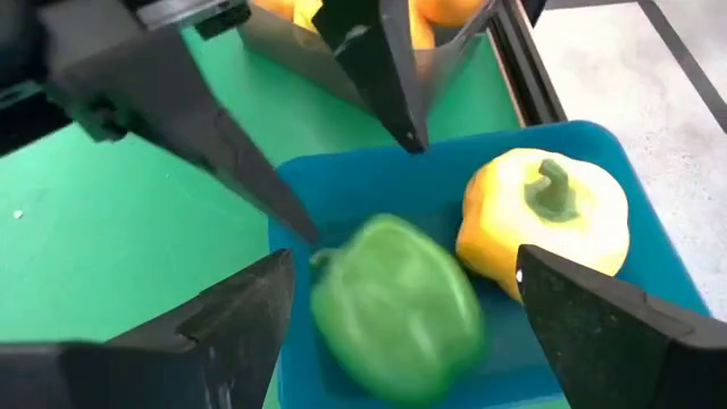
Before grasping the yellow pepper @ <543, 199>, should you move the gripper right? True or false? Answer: True
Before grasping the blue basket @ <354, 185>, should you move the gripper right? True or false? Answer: False
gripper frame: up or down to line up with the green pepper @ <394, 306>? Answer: Move down.
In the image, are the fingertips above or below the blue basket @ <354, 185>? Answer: The fingertips appear below the blue basket @ <354, 185> in the image.
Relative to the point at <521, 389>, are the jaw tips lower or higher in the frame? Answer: In the frame, the jaw tips appear higher than the point at <521, 389>.
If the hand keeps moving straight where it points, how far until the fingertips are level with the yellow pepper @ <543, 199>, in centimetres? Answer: Something like 5.6 centimetres.
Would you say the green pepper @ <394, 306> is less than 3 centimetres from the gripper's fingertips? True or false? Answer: False
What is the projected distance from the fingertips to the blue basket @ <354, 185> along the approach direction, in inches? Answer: Still 4.2 inches.
